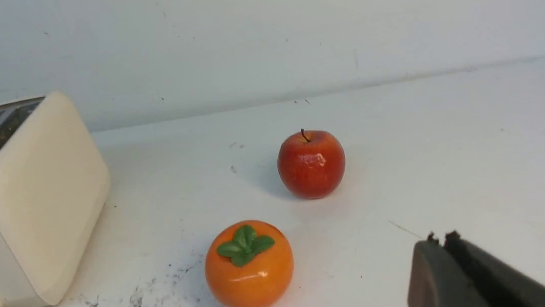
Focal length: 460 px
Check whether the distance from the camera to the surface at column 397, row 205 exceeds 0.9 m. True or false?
False
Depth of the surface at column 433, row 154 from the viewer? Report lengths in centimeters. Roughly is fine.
About 57 cm
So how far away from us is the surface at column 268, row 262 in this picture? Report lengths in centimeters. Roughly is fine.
About 39 cm
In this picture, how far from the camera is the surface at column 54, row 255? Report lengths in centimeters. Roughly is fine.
About 45 cm
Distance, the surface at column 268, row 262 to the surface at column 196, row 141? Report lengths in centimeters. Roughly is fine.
About 38 cm
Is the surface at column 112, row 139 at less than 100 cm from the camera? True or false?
True
